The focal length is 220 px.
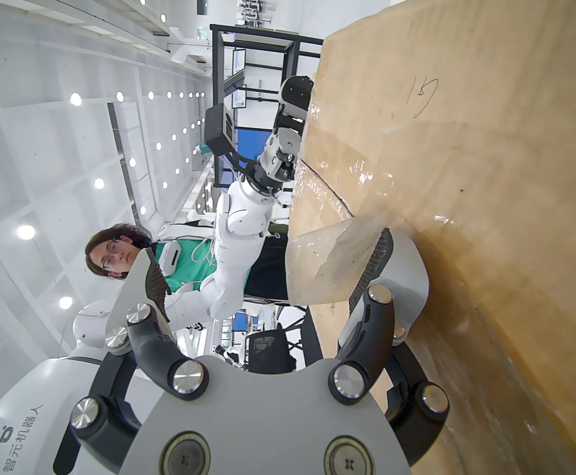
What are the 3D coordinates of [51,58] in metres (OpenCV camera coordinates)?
(-3.289, -2.507, 2.453)

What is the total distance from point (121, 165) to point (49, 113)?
4.667 feet

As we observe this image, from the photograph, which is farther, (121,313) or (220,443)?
(121,313)

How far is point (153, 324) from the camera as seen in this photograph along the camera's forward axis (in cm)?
7.4

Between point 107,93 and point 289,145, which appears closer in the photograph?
point 289,145

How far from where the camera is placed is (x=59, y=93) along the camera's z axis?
267.7cm

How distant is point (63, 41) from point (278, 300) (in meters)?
4.715

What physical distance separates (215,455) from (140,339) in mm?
43

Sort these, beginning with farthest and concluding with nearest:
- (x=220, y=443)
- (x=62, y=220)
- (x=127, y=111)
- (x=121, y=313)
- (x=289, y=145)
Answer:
(x=127, y=111) → (x=62, y=220) → (x=289, y=145) → (x=121, y=313) → (x=220, y=443)

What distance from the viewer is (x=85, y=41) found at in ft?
9.417

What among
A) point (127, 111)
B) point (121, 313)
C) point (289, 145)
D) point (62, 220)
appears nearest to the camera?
point (121, 313)

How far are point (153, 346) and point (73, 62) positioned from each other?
4.990 metres

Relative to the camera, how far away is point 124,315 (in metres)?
0.080

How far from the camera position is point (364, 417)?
5.4cm

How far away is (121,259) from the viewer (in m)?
0.886

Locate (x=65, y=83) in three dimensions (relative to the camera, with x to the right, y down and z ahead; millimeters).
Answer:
(-3292, -2280, 2733)

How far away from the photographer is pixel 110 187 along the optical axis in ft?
12.567

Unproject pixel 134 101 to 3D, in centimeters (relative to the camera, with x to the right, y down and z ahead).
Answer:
(-314.3, -275.3, 406.7)

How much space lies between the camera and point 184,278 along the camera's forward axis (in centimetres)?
92.6

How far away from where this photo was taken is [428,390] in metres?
0.069

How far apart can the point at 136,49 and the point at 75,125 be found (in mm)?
2163

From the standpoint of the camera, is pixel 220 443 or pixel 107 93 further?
pixel 107 93

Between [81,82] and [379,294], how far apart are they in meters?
5.041
